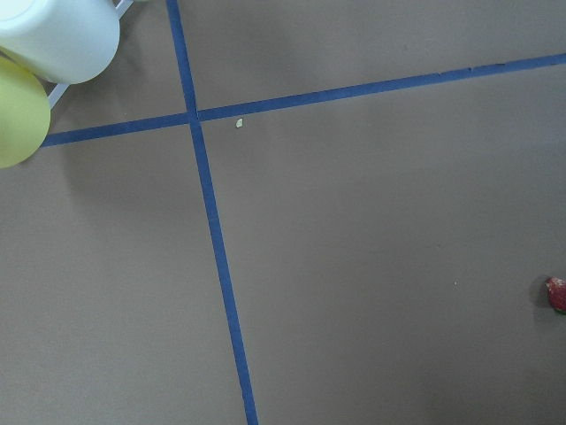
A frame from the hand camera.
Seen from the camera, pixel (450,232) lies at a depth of 15.8in.
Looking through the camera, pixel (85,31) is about 9.6in away.
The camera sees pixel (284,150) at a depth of 14.9in.
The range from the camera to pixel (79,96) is 14.1in.
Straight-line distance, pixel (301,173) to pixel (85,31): 8.1in.
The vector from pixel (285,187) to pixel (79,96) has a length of 7.8in.
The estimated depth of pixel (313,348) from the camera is 15.4in.
